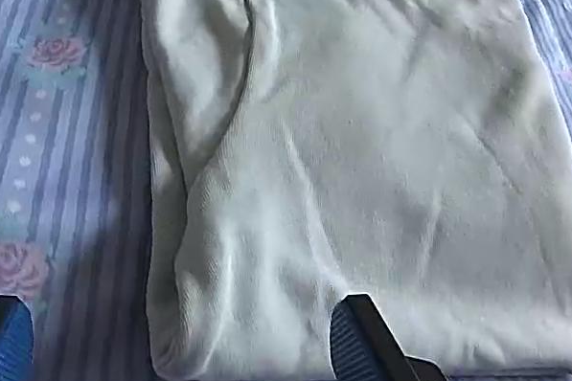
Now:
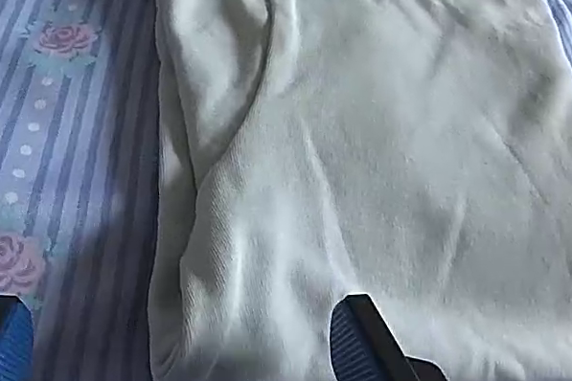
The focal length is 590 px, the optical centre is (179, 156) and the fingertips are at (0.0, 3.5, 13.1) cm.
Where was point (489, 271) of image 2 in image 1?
[465, 259]
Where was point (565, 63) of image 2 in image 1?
[537, 57]
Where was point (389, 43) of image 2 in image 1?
[365, 48]
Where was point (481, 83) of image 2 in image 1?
[455, 82]
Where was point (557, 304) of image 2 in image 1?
[532, 289]
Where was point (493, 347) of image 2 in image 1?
[472, 331]
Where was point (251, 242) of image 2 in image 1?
[240, 241]
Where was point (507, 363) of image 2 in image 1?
[485, 345]
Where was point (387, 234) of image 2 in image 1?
[367, 228]
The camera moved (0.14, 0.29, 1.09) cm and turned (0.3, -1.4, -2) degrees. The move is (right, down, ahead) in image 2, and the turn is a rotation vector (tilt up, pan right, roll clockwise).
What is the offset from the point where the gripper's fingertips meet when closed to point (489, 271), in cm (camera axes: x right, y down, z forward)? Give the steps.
Match in image 1: (465, 259)
Lens distortion: too large to triangulate
Estimated depth: about 15.4 cm
Right of the camera: about 9.1 cm
Down from the camera: about 3.4 cm
Offset = (right, down, depth) - fingertips = (9.1, 3.4, 15.4) - (0.0, 3.5, 13.1) = (9.1, -0.1, 2.3) cm
Between the fingers? no
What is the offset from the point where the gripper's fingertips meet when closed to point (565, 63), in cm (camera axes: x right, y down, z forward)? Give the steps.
Match in image 1: (537, 57)
Lens distortion: too large to triangulate
Estimated depth: about 20.0 cm
Right of the camera: about 15.7 cm
Down from the camera: about -3.8 cm
Offset = (right, down, depth) - fingertips = (15.7, -3.8, 20.0) - (0.0, 3.5, 13.1) = (15.7, -7.3, 6.9) cm
Between the fingers? no
